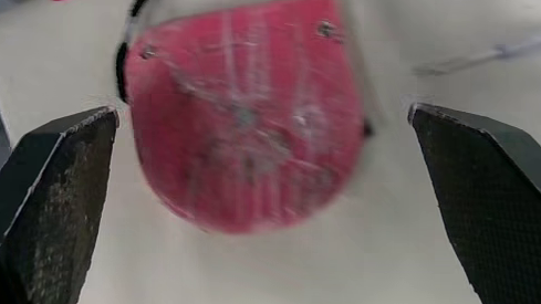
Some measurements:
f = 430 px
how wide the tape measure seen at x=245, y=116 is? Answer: 5.8 cm
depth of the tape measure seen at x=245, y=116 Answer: 10.7 cm
